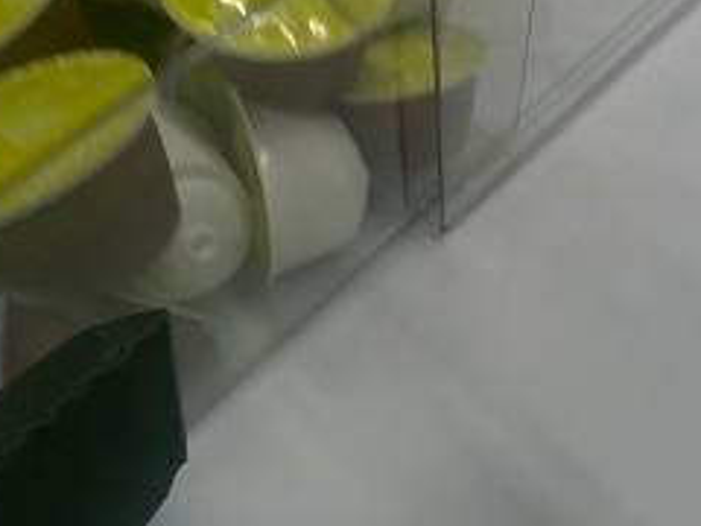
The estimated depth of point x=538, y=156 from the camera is 0.212 m.
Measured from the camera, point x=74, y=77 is 0.130 m away.
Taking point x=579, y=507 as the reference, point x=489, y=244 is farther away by 0.044 m.
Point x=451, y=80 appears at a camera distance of 0.164 m.
